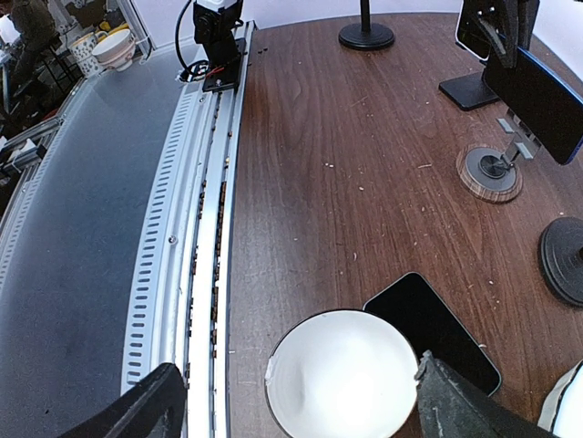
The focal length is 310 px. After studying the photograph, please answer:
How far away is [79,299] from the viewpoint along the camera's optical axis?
0.34m

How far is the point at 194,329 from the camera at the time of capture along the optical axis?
30.0 centimetres

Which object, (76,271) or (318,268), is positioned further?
(76,271)

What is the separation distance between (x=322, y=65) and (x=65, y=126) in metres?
0.62

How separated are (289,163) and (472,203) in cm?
23.3

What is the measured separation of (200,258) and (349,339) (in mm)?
202

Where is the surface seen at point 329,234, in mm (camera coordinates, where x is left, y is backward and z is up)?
(-36, -333, -20)

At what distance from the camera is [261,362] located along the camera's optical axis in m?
0.27

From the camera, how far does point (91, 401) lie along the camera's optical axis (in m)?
0.26

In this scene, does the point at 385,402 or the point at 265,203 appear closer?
the point at 385,402

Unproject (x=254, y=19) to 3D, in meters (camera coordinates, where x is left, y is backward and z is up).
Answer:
(0.106, -0.677, 0.502)

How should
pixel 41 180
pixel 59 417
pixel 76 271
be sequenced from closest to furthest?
pixel 59 417 < pixel 76 271 < pixel 41 180

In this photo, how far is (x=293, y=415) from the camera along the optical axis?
19.6 cm

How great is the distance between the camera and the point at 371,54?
20.11 inches

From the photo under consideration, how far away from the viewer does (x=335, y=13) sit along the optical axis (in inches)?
25.28

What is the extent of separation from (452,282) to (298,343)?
6.69 inches

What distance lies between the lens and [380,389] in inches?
7.56
